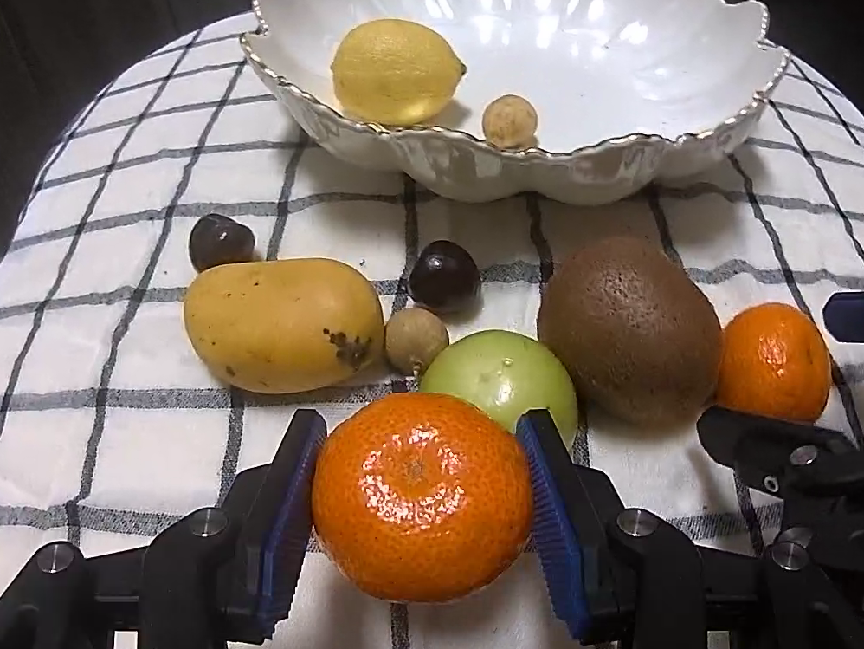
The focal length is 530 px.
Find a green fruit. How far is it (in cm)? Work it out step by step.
Pixel: (503, 378)
Edges: (443, 349), (578, 411)
Size in the image = √((578 - 443)² + (411 - 349)²) = 149 px
Actual size ≈ 4.2 cm
Depth = focal length · actual size / size in the image = 530 · 4.2 / 149 = 14.9 cm
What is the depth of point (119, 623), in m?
0.06
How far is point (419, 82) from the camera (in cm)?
23.8
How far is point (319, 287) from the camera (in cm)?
17.1
